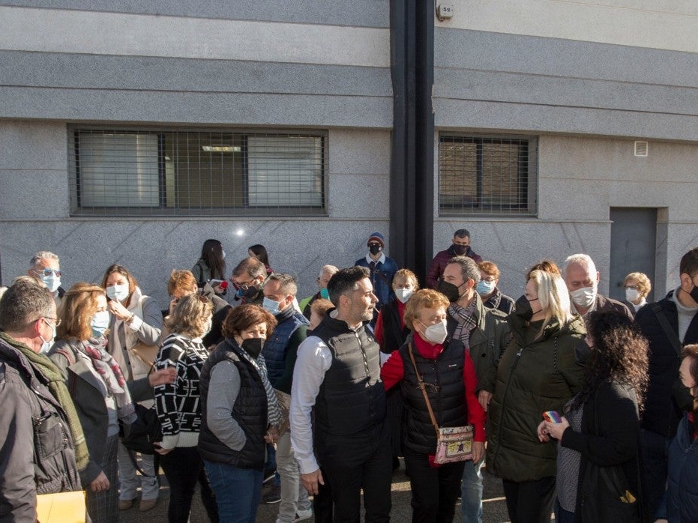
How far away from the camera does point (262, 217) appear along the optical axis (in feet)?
26.9

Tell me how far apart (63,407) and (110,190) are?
19.4ft

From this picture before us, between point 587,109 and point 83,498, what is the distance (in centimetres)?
850

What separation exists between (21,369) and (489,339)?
2.83 metres

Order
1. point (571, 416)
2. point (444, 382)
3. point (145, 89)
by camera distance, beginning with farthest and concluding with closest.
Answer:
point (145, 89), point (444, 382), point (571, 416)

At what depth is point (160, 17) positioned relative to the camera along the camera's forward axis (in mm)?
7793

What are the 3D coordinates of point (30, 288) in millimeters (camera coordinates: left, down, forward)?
(1527, 128, 2838)

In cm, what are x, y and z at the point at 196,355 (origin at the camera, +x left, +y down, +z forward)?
(96, 59, 365)

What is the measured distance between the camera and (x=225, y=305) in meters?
5.10

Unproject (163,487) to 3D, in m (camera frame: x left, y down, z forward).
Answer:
(1.63, 2.00, 5.15)

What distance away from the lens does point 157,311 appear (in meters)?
5.08

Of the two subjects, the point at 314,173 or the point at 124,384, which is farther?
the point at 314,173

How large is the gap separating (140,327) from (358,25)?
18.5ft

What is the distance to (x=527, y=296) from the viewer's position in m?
3.35

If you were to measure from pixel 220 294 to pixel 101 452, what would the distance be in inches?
119

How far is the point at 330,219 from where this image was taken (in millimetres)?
8277

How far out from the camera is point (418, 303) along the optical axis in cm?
350

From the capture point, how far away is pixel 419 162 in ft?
26.9

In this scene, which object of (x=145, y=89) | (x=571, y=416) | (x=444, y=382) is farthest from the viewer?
(x=145, y=89)

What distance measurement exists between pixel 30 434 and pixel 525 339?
2562 mm

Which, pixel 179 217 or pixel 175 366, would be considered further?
pixel 179 217

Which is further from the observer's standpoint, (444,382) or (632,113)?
(632,113)

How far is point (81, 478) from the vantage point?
10.4ft
